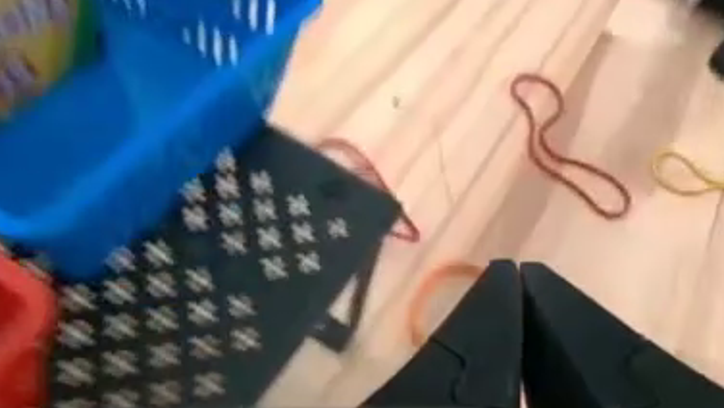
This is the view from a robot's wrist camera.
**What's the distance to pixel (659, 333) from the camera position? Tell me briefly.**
About 361 millimetres from the camera.

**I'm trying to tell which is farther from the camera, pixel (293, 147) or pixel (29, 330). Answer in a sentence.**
Pixel (293, 147) is farther.

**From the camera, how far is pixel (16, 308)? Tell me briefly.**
143 millimetres or so.

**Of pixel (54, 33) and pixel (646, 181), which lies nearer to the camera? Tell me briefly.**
Pixel (54, 33), it seems.

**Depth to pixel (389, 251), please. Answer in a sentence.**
Pixel (389, 251) sits about 375 millimetres away.

